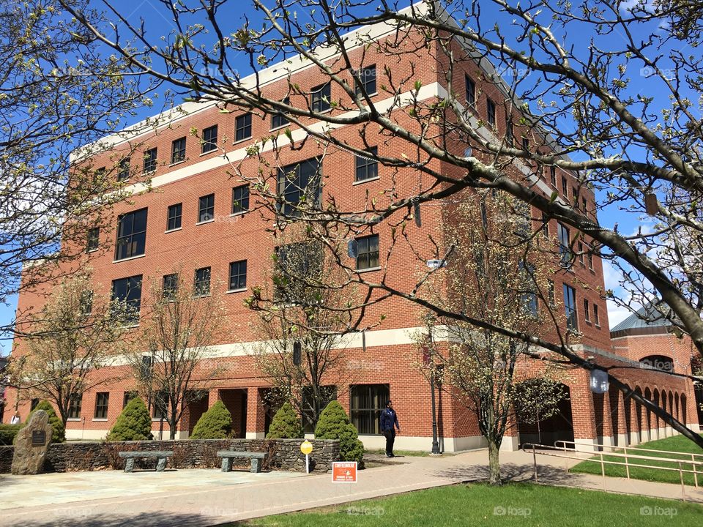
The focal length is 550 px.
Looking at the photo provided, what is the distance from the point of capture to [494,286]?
14.4 metres

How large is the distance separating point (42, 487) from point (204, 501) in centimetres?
510

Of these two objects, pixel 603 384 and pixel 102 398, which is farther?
pixel 102 398

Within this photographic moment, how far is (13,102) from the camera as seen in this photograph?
23.6ft

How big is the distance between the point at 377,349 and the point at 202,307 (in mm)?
8111

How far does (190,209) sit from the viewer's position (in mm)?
30547

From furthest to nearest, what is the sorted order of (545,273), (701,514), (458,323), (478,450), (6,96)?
1. (478,450)
2. (545,273)
3. (458,323)
4. (701,514)
5. (6,96)

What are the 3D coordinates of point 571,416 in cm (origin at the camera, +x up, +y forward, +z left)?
(-692, 2481, -997)

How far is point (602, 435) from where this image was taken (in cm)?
2205

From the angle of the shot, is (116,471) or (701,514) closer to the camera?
(701,514)

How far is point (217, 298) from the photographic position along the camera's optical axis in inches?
990

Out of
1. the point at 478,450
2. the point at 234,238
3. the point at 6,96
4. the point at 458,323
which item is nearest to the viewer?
the point at 6,96

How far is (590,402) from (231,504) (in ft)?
49.4

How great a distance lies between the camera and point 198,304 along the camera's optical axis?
2389cm

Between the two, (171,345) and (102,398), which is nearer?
(171,345)

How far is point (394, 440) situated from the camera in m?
20.3

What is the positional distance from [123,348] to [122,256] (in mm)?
11787

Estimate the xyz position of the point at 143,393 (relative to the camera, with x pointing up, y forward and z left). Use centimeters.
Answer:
(-529, 2228, 845)

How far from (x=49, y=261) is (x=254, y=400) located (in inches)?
736

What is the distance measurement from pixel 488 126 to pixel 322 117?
3.41 m

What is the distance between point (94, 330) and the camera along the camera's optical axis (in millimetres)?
8961

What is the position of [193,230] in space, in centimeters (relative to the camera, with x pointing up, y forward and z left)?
(183, 3006, 867)

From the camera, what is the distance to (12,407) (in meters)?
32.6
